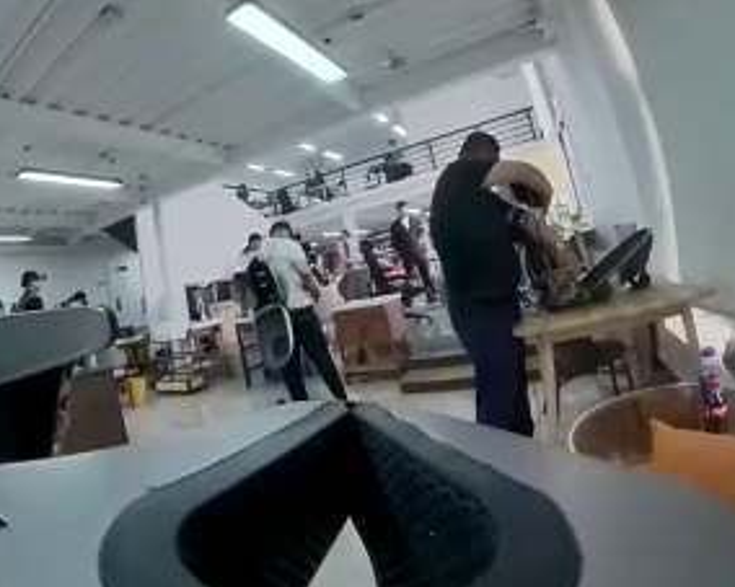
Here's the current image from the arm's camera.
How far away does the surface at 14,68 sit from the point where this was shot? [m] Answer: 1.834
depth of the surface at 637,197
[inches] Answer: 78.3
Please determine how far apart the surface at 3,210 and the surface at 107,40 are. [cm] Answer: 391.3
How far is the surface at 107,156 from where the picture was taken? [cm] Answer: 367.4
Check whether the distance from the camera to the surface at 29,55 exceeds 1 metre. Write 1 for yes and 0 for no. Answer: 1
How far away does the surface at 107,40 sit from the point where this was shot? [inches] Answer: 75.4
